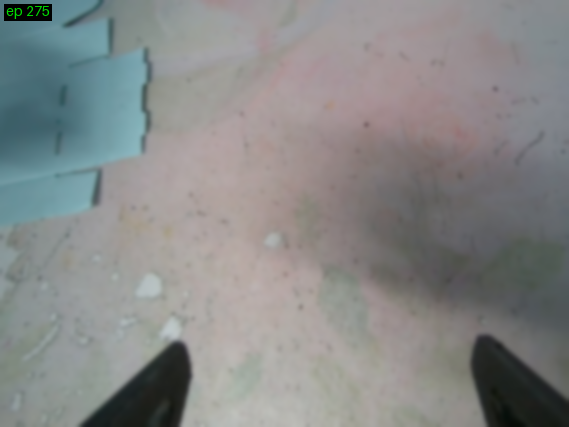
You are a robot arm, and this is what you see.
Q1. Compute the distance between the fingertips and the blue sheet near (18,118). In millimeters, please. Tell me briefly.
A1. 365 mm, roughly.

